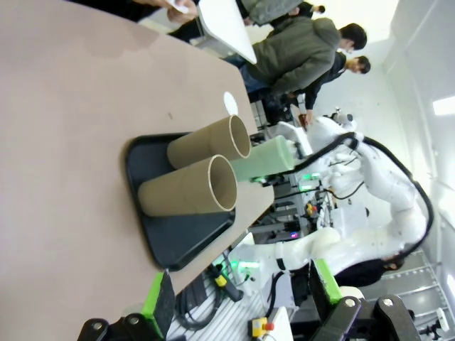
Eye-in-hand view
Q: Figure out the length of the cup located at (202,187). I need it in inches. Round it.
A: Approx. 6in
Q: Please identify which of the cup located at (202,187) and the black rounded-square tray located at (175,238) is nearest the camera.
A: The cup
